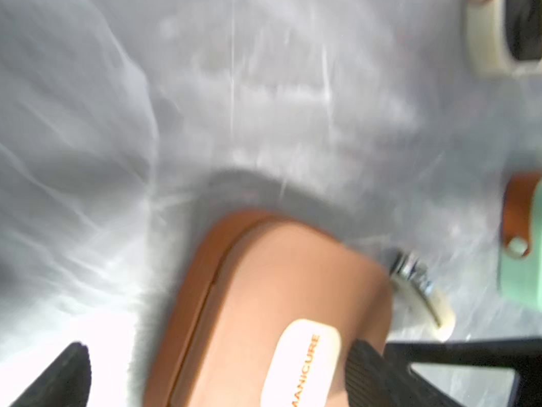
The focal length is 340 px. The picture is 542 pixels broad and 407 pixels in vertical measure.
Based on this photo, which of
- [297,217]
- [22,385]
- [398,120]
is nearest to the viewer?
[22,385]

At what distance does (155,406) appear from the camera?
13.3 cm

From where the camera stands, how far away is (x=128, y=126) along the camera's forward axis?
0.119m

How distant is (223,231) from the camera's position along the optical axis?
0.470 feet

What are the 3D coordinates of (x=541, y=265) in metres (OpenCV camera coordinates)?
(0.214, 0.044, 0.316)

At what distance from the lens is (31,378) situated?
0.113 m

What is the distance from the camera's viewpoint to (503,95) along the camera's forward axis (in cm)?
30.6

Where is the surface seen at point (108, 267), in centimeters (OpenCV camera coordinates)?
(-6.1, 2.2, 12.3)

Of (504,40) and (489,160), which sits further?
(489,160)

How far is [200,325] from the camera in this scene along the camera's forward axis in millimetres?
130

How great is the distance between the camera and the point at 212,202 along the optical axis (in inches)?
5.77

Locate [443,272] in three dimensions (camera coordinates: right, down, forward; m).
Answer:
(0.123, 0.046, 0.278)

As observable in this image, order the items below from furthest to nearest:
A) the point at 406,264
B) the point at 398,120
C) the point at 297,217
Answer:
the point at 406,264, the point at 398,120, the point at 297,217

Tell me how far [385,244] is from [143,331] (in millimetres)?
154

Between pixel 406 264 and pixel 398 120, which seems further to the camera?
pixel 406 264

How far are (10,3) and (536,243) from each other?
37.6cm

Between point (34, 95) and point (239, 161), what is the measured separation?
0.083m

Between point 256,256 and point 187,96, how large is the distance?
0.065 metres

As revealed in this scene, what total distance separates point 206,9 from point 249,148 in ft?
0.190

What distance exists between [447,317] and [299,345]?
0.161 metres

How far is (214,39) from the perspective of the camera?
13.5cm

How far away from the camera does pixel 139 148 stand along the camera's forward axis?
123 mm
